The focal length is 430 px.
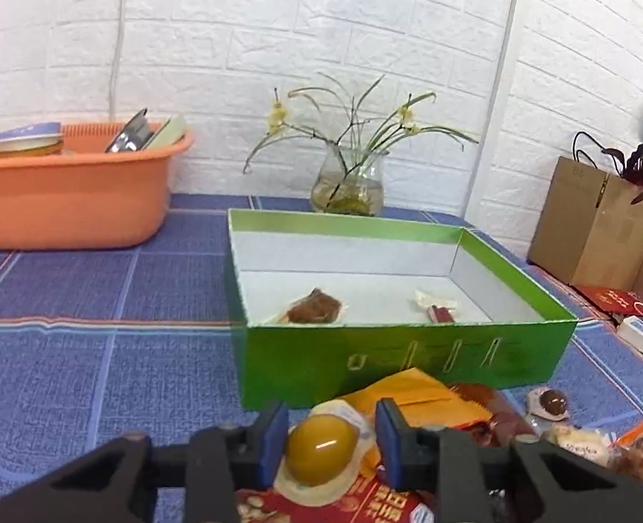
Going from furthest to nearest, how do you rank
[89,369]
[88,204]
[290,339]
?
[88,204] > [89,369] > [290,339]

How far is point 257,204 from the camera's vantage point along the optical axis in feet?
2.23

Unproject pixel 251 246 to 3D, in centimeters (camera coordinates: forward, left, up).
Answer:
(43.7, 7.1, 1.6)

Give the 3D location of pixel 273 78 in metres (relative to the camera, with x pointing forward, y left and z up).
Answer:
(0.639, 0.077, 0.290)

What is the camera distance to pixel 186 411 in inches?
10.25

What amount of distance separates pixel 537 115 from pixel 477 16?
0.24 metres

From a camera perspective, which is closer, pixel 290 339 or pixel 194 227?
pixel 290 339

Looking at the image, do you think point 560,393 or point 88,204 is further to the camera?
point 88,204

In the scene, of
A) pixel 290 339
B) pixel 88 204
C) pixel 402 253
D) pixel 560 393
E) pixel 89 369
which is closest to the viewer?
pixel 290 339

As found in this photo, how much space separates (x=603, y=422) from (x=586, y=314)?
0.23 m

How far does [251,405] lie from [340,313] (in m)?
0.15

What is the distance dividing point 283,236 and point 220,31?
37.8 centimetres

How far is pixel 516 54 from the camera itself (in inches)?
27.34

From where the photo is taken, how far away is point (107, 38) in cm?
54.3

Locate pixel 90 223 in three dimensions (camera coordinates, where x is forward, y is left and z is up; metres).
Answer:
(0.420, 0.249, 0.046)

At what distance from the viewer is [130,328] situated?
33.0cm

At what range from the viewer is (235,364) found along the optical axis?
0.31 metres

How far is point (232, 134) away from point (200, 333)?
420mm

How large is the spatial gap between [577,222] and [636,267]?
23.1 cm

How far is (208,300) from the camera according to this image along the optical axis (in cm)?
38.9

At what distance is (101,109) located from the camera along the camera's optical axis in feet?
1.93

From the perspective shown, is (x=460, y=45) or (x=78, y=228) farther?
(x=460, y=45)

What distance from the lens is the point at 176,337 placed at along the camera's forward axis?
330 mm
